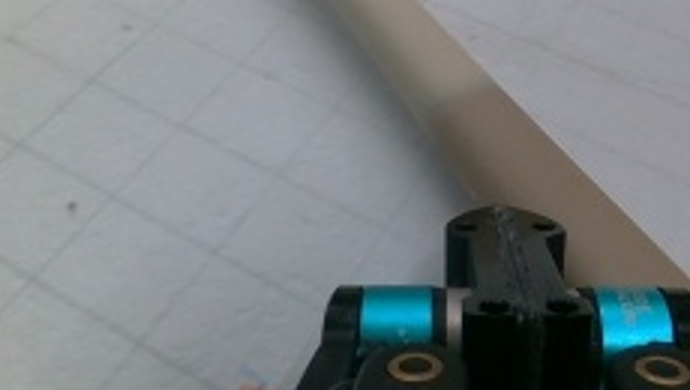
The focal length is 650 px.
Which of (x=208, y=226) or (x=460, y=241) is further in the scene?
(x=208, y=226)

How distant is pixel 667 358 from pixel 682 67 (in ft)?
0.323

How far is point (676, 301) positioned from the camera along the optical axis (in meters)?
0.072

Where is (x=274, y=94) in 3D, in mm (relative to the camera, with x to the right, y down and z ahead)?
(-14, -21, 141)

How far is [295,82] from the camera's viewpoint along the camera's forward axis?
143 millimetres

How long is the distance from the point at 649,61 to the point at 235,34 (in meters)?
0.093

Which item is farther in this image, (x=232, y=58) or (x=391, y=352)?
(x=232, y=58)

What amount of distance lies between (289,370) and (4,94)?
86 millimetres

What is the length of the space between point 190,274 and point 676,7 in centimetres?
12.7

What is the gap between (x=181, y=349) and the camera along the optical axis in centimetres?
11.0

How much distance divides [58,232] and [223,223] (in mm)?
29

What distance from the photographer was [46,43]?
0.153m

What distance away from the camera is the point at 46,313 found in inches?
4.55

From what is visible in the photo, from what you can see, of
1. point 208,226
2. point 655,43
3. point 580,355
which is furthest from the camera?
point 655,43

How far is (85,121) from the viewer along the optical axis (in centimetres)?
13.9

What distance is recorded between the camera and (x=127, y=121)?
5.47 inches

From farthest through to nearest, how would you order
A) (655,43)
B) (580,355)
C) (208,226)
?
(655,43) > (208,226) > (580,355)

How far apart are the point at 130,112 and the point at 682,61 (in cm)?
12.0

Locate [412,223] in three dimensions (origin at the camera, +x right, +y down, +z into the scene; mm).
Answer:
(13, 5, 121)

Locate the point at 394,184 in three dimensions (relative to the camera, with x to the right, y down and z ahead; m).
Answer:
(0.010, -0.002, 0.126)

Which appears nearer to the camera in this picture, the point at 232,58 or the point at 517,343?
the point at 517,343

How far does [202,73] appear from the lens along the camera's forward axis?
0.477 ft

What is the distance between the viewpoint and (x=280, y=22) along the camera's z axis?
0.153 metres
